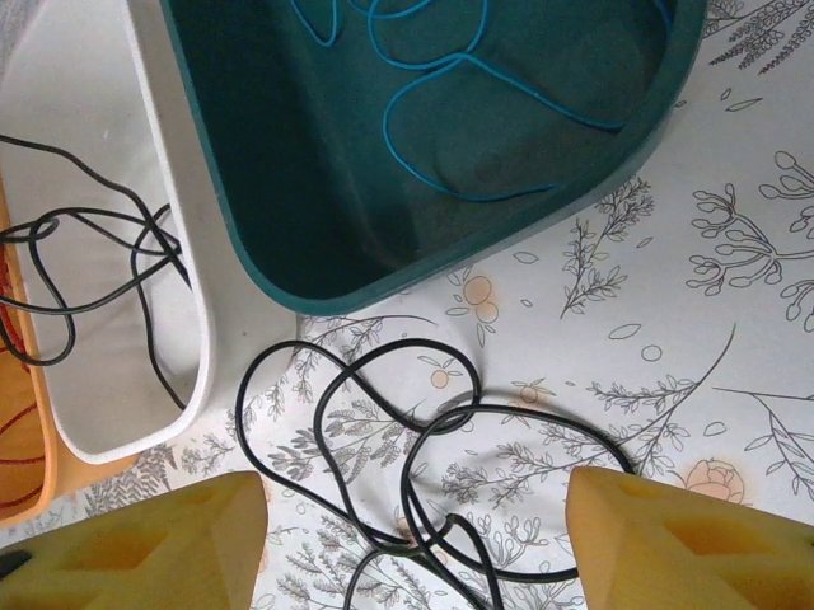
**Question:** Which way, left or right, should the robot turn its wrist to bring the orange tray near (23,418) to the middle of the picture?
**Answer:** left

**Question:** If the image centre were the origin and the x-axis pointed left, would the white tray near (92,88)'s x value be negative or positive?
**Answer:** positive

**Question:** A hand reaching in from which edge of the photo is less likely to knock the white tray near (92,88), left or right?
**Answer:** right

